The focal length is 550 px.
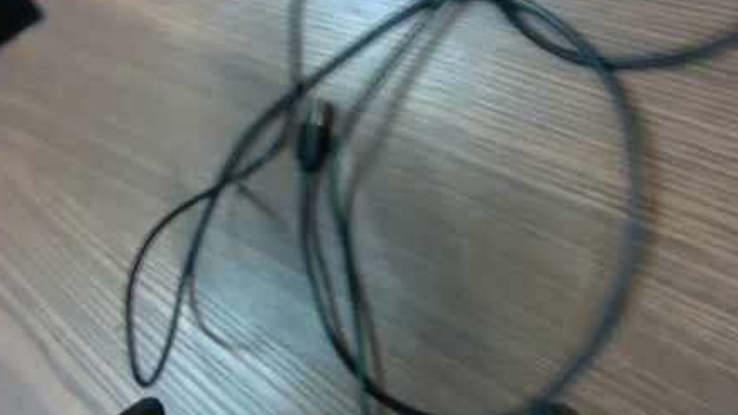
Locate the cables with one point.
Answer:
(310, 136)

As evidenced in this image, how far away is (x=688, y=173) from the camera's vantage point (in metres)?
0.186

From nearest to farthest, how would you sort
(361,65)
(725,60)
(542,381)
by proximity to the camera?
(725,60) < (542,381) < (361,65)

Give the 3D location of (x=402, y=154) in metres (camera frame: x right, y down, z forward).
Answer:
(0.014, -0.022, 0.237)

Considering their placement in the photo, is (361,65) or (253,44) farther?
(253,44)

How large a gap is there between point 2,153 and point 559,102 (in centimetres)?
38.4

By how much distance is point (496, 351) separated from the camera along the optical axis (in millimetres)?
219

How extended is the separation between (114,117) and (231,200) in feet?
0.348

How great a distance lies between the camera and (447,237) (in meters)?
0.228

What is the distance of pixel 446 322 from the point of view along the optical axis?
22.9 centimetres

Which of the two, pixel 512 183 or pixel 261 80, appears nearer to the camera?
pixel 512 183

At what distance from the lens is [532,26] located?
0.210m

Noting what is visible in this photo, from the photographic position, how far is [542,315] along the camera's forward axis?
0.210 metres

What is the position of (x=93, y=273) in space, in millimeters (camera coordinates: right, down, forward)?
(-176, 42, 344)

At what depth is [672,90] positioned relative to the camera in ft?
0.617

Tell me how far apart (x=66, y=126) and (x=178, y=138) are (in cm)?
10.5

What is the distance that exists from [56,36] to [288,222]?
222mm

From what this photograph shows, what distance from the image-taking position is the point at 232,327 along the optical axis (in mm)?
288
